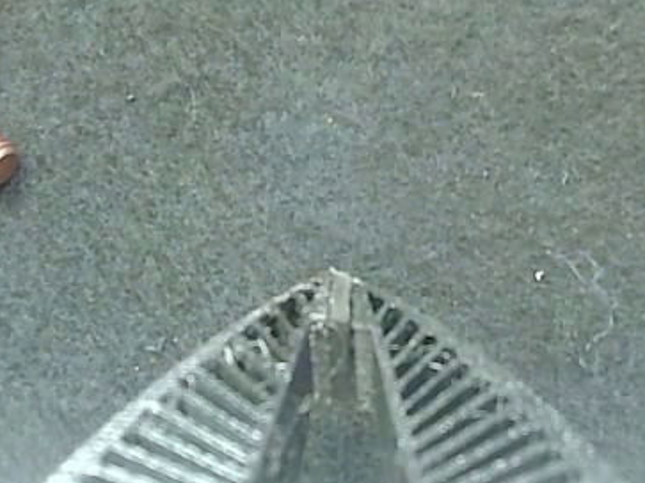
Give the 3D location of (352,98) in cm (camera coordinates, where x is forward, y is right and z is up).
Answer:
(15.0, 0.6, 2.7)

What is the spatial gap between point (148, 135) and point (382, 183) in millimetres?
49

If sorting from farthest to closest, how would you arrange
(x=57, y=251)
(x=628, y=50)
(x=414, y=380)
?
(x=57, y=251) > (x=628, y=50) > (x=414, y=380)

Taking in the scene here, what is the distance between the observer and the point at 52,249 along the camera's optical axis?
16.8 centimetres

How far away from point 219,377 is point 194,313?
56 millimetres

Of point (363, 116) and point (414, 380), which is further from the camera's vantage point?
point (363, 116)

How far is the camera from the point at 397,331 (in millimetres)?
113

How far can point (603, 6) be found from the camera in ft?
0.447

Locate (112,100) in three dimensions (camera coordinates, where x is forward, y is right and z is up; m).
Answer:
(0.165, -0.042, 0.029)

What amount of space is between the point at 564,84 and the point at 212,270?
2.93 inches

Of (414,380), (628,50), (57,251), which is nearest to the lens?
(414,380)

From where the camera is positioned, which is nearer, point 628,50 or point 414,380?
point 414,380

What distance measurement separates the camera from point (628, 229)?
13.5cm

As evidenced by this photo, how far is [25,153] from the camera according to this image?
17.0 cm

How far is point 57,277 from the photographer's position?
167 millimetres

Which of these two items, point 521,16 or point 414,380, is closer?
point 414,380

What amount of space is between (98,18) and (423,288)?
0.087 metres

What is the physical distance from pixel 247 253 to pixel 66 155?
0.145ft

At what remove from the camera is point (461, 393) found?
0.325ft

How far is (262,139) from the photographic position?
15.5 centimetres

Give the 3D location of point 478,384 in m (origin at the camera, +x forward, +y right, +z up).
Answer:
(0.100, 0.019, -0.017)

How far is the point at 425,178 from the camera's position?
0.146m

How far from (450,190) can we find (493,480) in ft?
0.219
